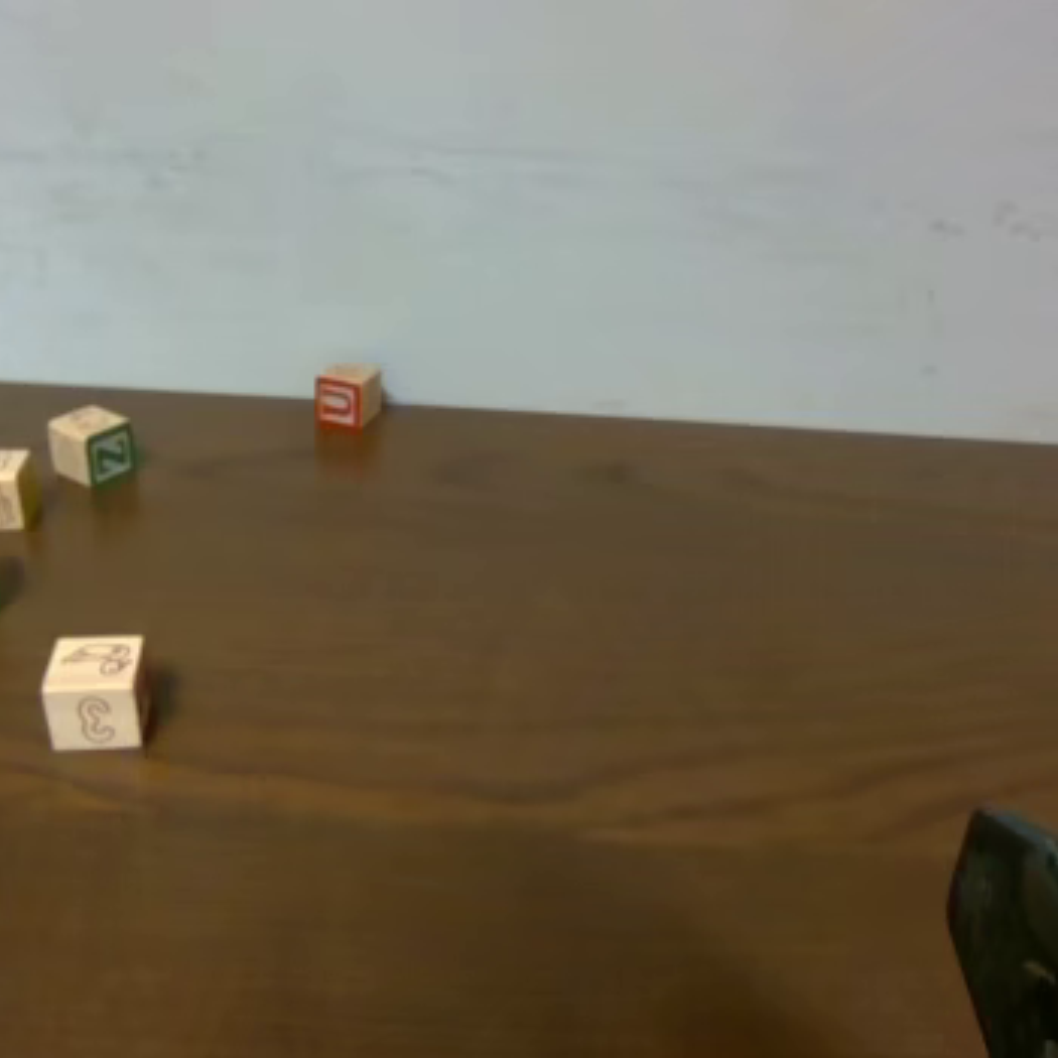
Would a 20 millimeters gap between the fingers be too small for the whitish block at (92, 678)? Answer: yes
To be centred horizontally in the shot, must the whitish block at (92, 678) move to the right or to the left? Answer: right
